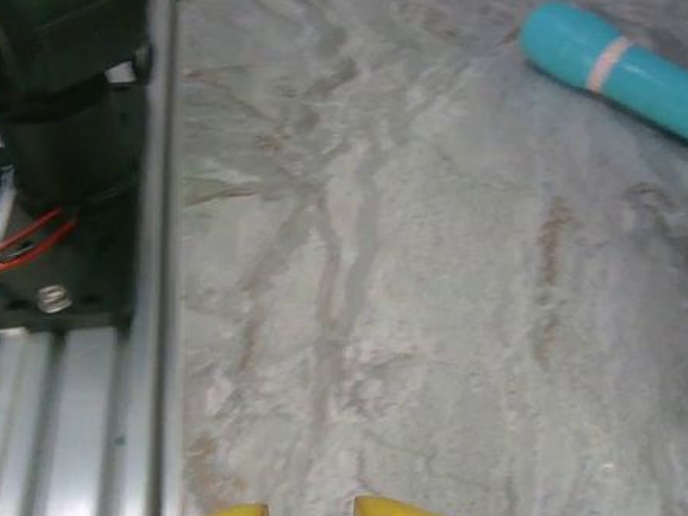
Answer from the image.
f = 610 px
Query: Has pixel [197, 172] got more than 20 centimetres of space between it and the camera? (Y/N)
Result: Y
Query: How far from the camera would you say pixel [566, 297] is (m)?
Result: About 0.314 metres.
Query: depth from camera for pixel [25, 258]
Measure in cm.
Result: I'd estimate 29.2 centimetres.
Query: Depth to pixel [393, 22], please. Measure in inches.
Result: Looks like 19.8 inches.
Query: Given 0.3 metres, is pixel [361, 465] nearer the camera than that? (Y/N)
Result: Y
